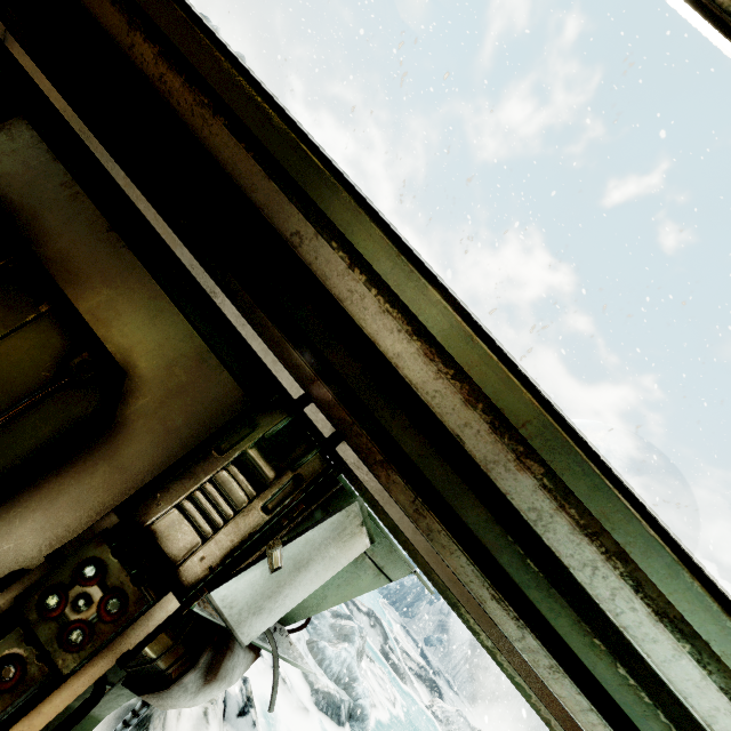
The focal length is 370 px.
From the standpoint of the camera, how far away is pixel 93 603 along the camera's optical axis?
813mm

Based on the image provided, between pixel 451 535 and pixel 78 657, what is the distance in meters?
0.91

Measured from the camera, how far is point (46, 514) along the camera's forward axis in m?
1.03

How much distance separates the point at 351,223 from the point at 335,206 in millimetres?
62

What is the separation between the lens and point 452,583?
107 centimetres

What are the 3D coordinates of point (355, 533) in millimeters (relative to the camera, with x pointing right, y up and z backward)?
(-40, -696, -1510)

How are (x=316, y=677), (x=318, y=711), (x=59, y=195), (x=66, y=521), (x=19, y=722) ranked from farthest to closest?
(x=316, y=677) > (x=318, y=711) > (x=59, y=195) > (x=66, y=521) > (x=19, y=722)

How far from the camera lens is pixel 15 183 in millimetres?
1246

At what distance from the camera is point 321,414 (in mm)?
1127

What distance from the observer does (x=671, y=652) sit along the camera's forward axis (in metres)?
0.85

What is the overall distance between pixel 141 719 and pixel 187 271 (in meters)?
4.77

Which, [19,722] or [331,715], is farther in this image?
[331,715]

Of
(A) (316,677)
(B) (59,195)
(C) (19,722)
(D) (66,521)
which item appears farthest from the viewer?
(A) (316,677)

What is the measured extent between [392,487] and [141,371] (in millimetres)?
859

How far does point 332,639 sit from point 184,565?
46.8 feet

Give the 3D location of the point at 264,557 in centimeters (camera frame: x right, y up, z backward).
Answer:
(-36, -69, -131)

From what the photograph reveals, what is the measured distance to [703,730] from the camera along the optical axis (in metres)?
0.86

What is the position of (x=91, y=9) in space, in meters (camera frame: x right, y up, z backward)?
(-0.83, 1.08, -1.11)

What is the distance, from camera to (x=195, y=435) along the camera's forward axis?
112 cm

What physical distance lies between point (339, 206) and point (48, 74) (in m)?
1.26

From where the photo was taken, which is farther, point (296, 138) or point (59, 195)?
point (59, 195)

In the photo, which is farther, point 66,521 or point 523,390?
point 66,521

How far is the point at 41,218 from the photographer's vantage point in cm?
123
